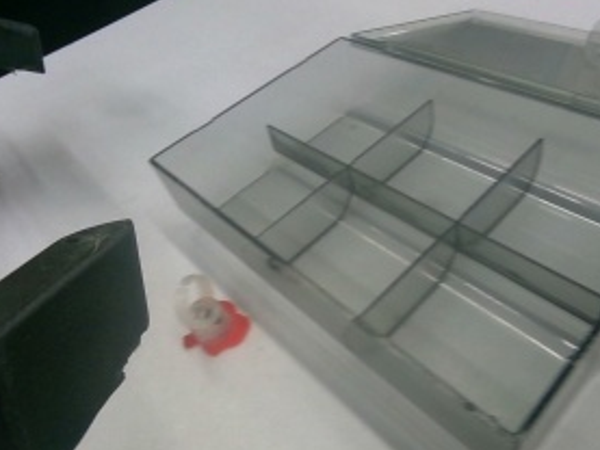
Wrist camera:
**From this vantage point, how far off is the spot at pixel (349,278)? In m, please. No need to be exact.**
0.20 m

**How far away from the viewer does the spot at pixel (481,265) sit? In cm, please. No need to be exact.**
17 cm

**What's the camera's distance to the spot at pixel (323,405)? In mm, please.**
164 mm

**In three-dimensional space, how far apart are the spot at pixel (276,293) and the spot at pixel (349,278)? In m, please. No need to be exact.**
0.03 m

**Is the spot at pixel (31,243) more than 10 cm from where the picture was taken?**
yes

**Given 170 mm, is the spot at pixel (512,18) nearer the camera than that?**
no

